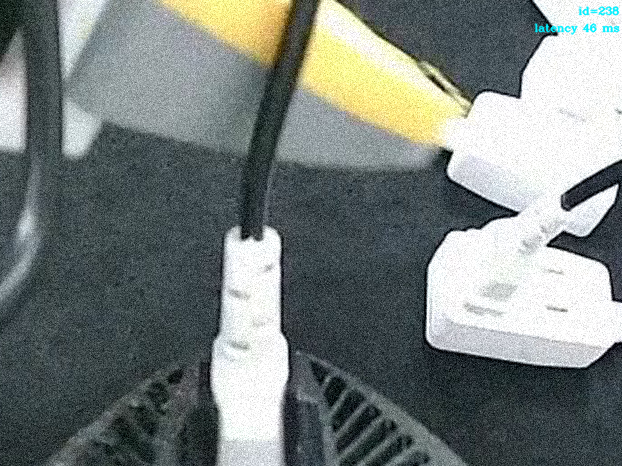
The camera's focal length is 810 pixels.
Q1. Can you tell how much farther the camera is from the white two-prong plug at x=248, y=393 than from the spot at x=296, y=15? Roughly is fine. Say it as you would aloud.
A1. one inch

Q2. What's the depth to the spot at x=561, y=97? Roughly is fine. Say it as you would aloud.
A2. ten inches

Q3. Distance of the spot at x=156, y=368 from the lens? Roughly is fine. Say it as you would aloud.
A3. eight inches

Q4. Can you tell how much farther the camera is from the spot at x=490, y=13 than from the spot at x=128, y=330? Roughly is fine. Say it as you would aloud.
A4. three inches

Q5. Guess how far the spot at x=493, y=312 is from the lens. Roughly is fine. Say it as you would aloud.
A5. eight inches

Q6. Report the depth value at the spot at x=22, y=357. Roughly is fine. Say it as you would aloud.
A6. eight inches

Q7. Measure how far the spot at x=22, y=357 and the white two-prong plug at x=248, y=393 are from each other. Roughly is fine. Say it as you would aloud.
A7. four inches

